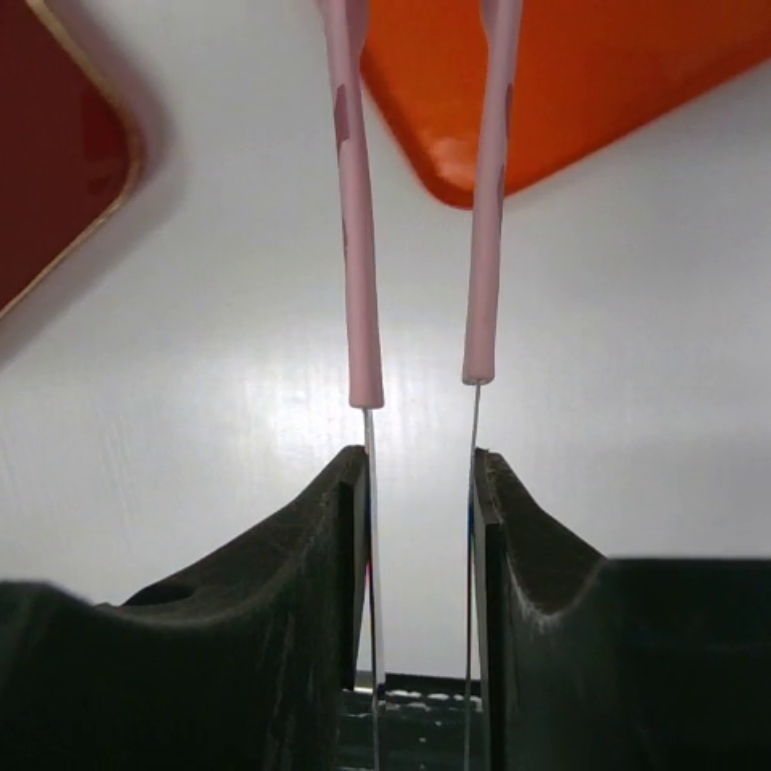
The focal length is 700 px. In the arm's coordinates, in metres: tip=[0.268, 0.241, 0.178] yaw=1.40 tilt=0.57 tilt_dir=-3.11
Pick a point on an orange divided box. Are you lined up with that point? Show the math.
Orange divided box: at (622, 57)
Where the gripper would land: (492, 306)
Error right in the picture ≈ 0.050 m
Error up in the picture ≈ 0.101 m
Picture right, in the arm's axes = (cos(yaw), sin(yaw)) = (cos(1.40), sin(1.40)) = (0.170, 0.985)
Picture up, in the arm's axes = (-sin(yaw), cos(yaw)) = (-0.985, 0.170)
Move = error right * picture right + error up * picture up = 0.050 * (0.170, 0.985) + 0.101 * (-0.985, 0.170) = (-0.091, 0.066) m
Target = tip + move = (0.268, 0.241) + (-0.091, 0.066) = (0.177, 0.307) m
Length of the move = sqrt((-0.091)^2 + 0.066^2) = 0.112 m
Lined up (within 0.02 m)? 0.112 >= 0.02, so no
